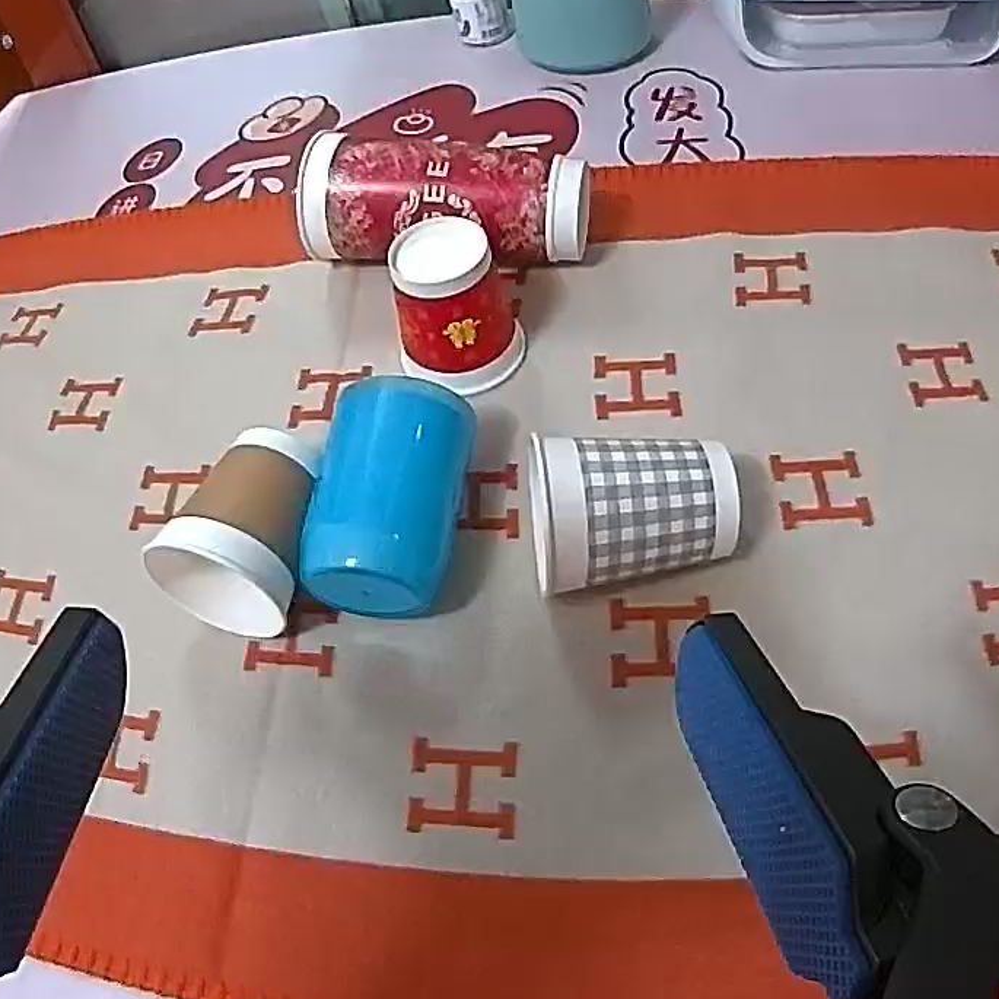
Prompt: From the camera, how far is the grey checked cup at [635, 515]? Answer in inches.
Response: The grey checked cup at [635, 515] sits about 15.3 in away.

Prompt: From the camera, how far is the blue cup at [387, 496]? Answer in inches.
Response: The blue cup at [387, 496] sits about 16.8 in away.

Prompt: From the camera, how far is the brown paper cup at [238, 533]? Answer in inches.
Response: The brown paper cup at [238, 533] sits about 16.9 in away.

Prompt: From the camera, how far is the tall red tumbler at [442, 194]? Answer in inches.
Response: The tall red tumbler at [442, 194] sits about 22.0 in away.

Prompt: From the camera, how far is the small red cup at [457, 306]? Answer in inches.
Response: The small red cup at [457, 306] sits about 19.5 in away.

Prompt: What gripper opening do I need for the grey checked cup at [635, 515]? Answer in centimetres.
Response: Around 6.6 cm across.

